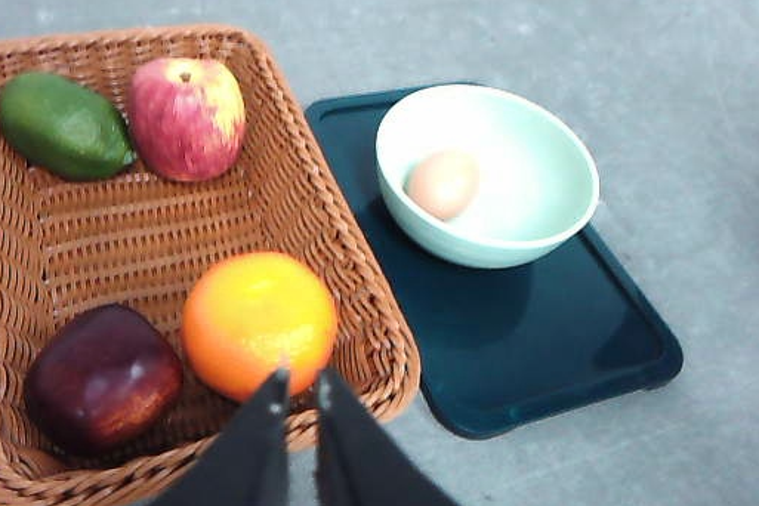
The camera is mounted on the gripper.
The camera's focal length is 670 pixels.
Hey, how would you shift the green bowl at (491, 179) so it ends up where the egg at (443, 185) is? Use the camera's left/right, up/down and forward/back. left by 38 millimetres, down by 5 millimetres, back by 21 millimetres
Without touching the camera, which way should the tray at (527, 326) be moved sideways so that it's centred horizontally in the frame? left
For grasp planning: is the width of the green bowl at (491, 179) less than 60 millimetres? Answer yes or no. no
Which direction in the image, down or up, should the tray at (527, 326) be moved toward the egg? up
